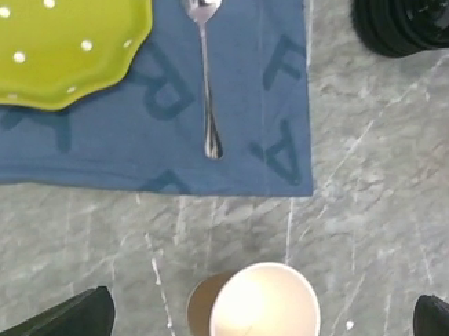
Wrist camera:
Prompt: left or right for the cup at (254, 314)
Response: Left

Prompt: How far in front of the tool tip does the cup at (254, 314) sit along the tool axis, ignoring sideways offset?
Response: 171 mm

